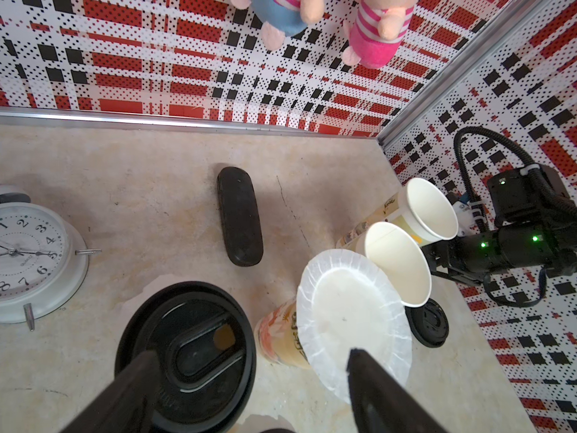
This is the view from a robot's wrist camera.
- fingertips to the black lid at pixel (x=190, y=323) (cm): 7
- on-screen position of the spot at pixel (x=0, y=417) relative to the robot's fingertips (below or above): below
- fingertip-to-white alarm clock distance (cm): 29
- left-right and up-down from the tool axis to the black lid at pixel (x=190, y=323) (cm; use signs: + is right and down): [-4, 4]
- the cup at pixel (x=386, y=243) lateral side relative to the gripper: right
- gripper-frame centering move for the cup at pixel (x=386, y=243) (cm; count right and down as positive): [17, 8]
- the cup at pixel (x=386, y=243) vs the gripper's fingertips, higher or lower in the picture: higher
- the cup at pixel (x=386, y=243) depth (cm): 31
